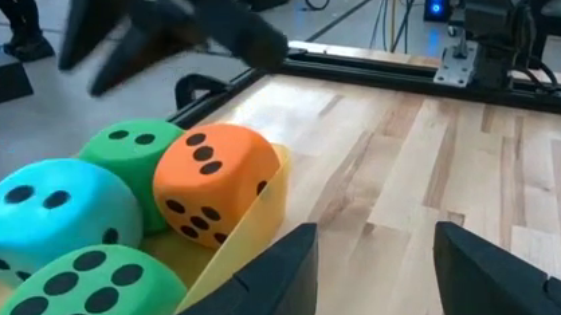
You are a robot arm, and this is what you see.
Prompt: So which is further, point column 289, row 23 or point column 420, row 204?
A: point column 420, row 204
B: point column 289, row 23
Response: B

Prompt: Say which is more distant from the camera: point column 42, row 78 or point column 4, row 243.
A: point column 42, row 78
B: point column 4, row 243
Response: A

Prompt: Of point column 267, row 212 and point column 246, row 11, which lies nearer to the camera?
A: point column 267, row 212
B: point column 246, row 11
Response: B

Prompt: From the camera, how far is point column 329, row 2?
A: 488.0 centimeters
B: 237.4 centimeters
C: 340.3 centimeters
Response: A

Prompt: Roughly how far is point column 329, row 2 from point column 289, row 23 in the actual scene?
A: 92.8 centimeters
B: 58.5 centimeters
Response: A

